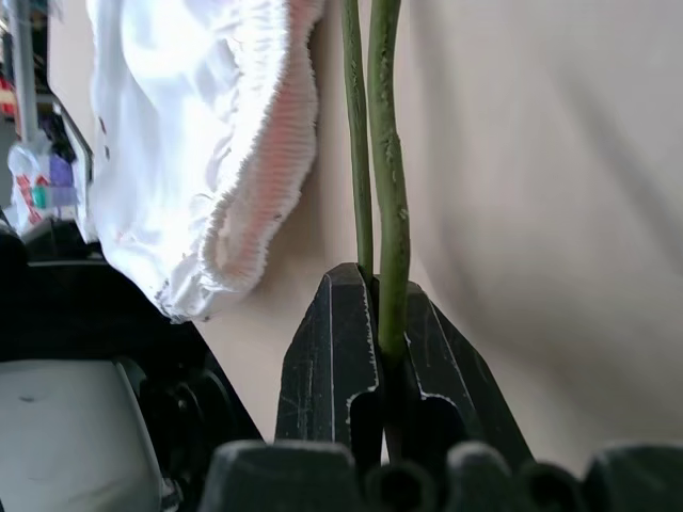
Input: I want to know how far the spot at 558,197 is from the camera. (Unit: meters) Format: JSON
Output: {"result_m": 0.092}
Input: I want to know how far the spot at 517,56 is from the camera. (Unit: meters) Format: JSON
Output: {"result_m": 0.095}
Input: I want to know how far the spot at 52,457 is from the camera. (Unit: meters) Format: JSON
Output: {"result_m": 0.275}
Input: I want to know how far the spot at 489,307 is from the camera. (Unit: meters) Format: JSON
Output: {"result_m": 0.108}
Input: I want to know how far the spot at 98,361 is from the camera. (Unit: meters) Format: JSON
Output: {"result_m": 0.352}
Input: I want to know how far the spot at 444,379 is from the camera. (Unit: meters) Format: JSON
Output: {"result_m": 0.060}
